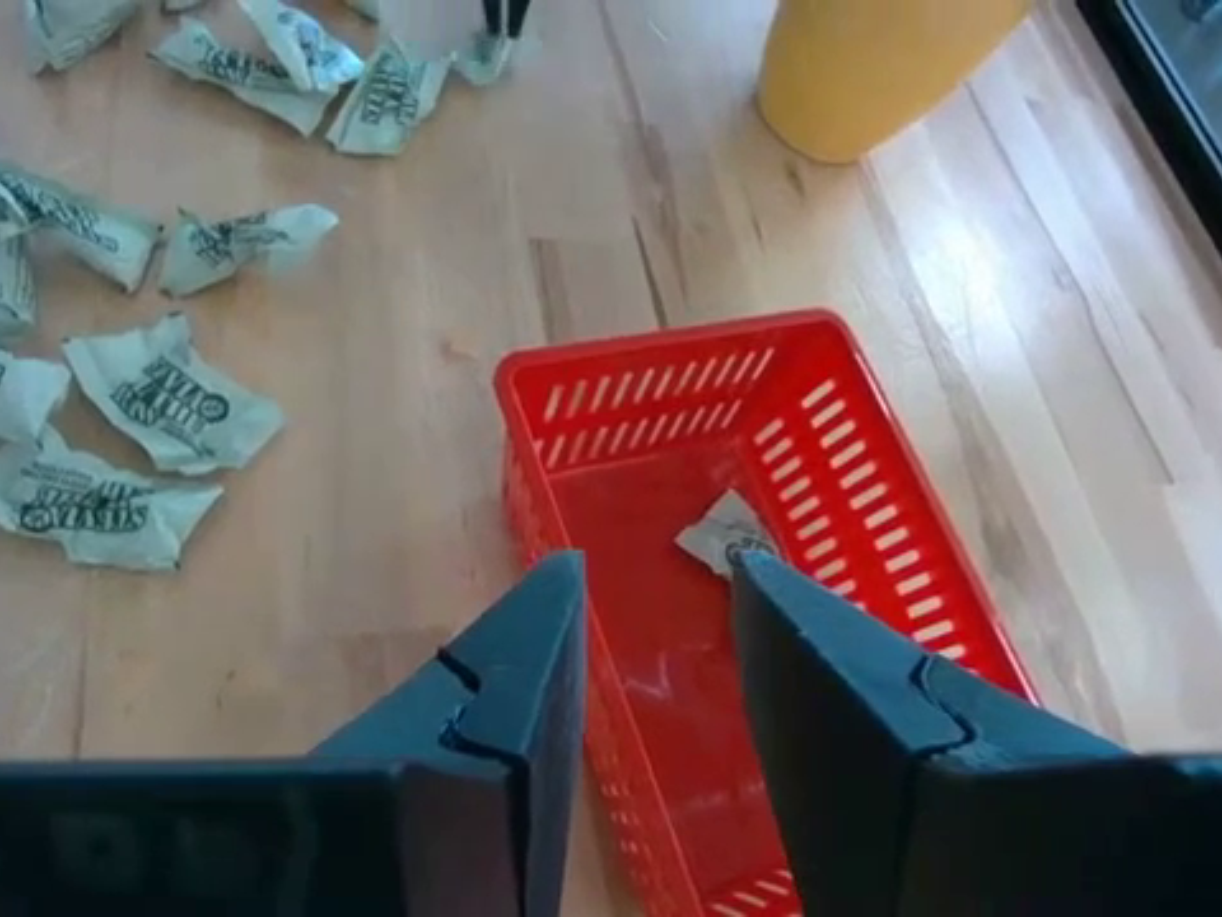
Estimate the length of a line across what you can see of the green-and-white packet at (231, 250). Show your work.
Physical size ≈ 4.3 cm
Opposite edges: (167, 254), (312, 247)
Size in pixels = sqrt((312 - 167)^2 + (254 - 247)^2) = 145 px
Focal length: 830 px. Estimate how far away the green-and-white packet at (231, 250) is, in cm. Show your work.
Depth = focal length * physical size / size in pixels = 830 * 4.3 / 145 = 24.6 cm
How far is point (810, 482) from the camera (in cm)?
26.0
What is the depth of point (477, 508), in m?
0.244
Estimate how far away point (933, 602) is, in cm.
23.1
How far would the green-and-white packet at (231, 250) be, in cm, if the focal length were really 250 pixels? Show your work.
Depth = focal length * physical size / size in pixels = 250 * 4.3 / 145 = 7.4 cm
